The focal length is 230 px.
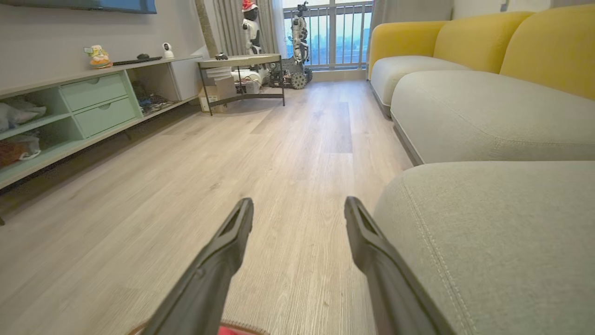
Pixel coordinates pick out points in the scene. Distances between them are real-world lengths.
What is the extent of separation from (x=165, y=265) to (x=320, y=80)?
328.5 centimetres

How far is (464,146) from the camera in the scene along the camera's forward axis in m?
0.63

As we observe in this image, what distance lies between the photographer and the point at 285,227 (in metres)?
0.83

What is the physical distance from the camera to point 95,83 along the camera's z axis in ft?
4.35

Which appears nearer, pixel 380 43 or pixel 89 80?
pixel 89 80

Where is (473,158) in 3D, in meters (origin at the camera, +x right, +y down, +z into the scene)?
(0.458, -0.024, 0.594)

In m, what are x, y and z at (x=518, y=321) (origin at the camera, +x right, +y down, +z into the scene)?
(0.190, 0.132, 0.190)

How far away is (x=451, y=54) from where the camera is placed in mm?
1911

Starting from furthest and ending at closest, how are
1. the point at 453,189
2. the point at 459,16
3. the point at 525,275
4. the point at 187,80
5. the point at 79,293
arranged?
1. the point at 459,16
2. the point at 187,80
3. the point at 79,293
4. the point at 453,189
5. the point at 525,275

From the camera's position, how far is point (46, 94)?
116.7cm

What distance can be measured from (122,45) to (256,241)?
2.11 meters

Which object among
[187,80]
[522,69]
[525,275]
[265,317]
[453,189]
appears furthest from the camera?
[187,80]

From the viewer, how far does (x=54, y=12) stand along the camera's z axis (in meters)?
1.40

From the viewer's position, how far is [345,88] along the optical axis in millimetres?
2864

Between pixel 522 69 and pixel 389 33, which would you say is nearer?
pixel 522 69

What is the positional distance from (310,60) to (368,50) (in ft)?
2.90

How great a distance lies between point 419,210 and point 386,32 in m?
2.66

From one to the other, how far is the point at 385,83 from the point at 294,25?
1.88 m

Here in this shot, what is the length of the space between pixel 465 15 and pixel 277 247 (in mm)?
2967

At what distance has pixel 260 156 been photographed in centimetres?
136.0

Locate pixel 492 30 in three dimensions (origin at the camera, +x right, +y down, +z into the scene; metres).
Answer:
(1.198, -0.845, 1.378)

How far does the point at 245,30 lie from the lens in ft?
9.48

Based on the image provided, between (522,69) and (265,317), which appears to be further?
(522,69)
